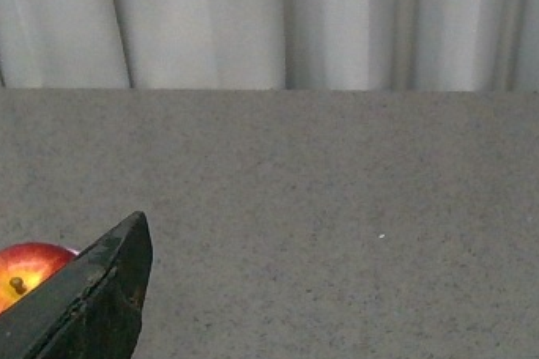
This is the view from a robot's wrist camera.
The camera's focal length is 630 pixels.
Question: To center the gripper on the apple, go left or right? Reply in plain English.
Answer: I'm going with left.

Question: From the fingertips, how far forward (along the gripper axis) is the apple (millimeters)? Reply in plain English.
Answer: 167 mm ahead.

